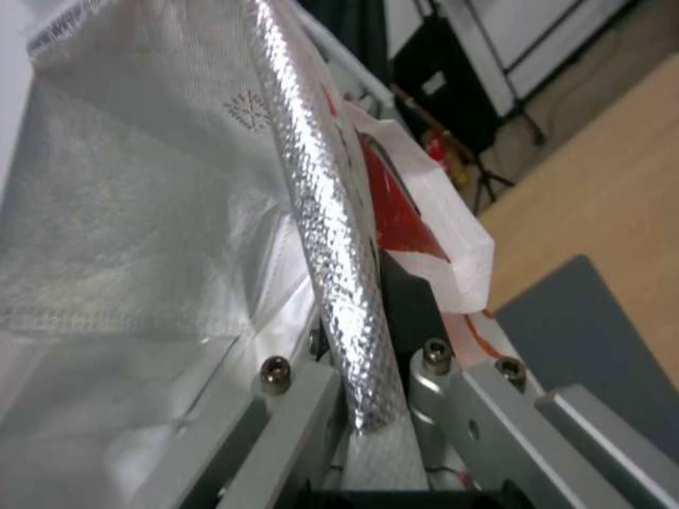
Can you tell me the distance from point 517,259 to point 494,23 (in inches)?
89.37

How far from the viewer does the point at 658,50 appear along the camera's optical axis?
1.75 metres

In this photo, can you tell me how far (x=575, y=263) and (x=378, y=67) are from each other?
0.82 metres

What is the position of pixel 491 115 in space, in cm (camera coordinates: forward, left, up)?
(248.4, -109.4, 77.4)

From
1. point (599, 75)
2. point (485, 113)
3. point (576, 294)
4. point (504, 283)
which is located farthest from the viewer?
point (485, 113)

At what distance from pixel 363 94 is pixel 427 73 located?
5.035ft

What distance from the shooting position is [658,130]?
48.3 centimetres

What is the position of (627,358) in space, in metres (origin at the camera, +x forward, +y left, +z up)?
(0.352, -0.298, -0.079)

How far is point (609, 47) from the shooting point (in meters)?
2.09

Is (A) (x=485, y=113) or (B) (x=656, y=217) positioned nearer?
(B) (x=656, y=217)

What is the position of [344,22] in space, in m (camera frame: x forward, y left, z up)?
(1.075, -0.012, 0.554)

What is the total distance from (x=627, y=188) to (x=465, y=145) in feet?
7.45

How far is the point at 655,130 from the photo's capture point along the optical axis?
1.602 feet

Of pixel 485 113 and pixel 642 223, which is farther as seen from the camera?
pixel 485 113

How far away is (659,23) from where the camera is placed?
1860 millimetres

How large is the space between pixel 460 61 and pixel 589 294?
2.25 meters

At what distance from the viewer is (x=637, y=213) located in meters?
0.44

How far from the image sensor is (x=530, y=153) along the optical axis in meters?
2.09

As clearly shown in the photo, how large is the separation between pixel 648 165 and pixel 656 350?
0.23 m

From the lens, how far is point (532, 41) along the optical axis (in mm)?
2324

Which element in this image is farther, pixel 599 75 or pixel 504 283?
pixel 599 75

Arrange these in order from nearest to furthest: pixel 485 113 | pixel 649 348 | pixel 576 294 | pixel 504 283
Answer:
pixel 649 348 < pixel 576 294 < pixel 504 283 < pixel 485 113

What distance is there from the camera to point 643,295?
37.5 centimetres
